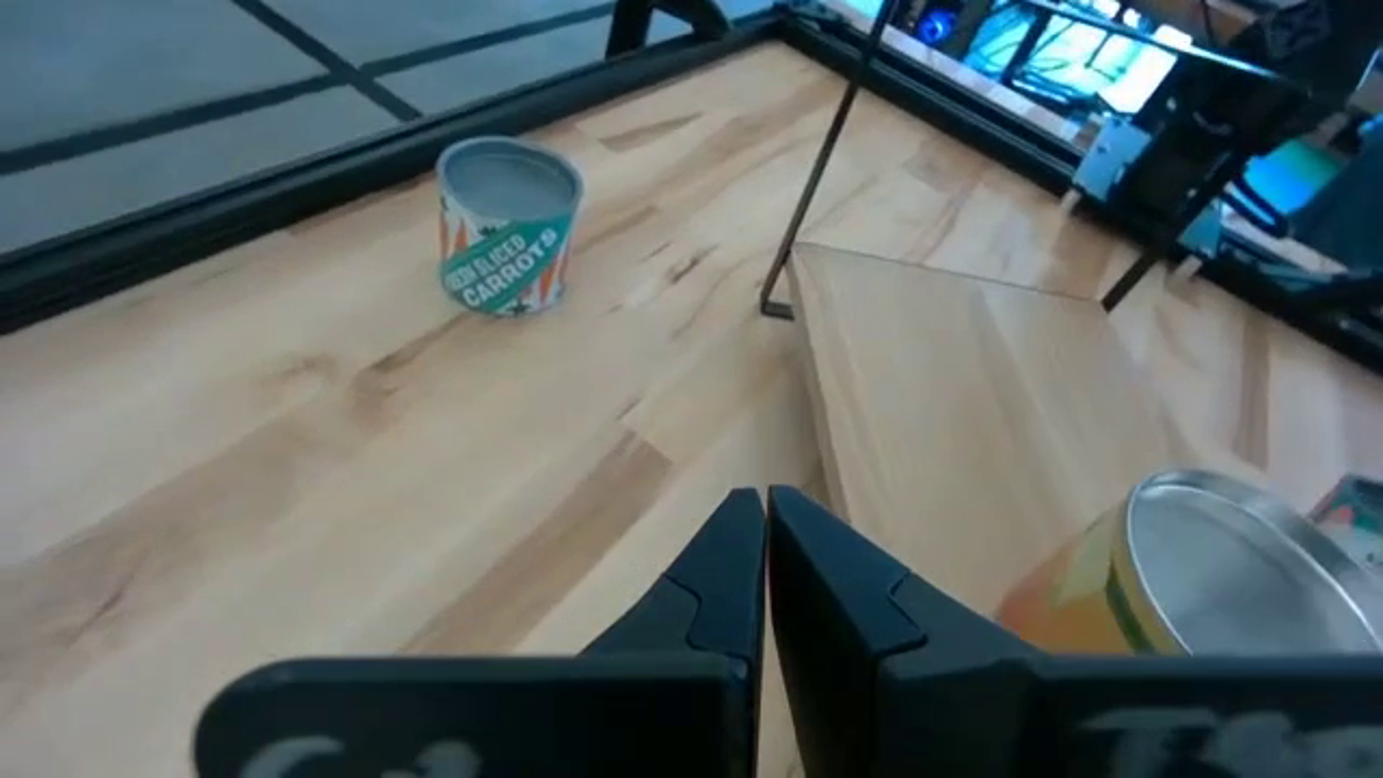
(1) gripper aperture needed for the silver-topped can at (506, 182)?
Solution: Approximately 6 centimetres.
